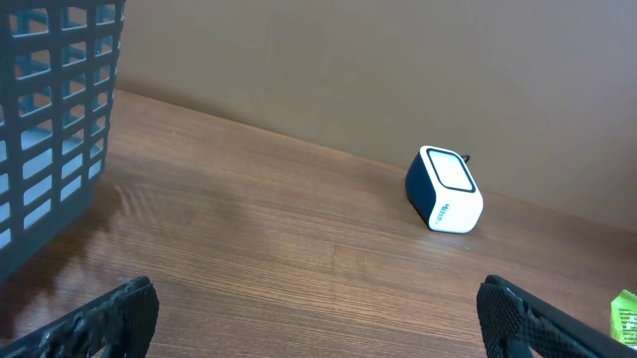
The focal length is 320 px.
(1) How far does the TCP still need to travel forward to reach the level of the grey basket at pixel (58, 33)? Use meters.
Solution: about 0.136 m
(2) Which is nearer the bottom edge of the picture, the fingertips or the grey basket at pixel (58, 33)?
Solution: the fingertips
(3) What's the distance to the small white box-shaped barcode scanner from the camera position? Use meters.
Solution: about 0.464 m
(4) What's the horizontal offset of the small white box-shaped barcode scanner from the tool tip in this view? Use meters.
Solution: 0.178 m right
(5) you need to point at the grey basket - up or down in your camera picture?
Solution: up
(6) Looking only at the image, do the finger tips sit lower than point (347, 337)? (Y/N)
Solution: N
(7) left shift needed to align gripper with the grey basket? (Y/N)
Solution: Y
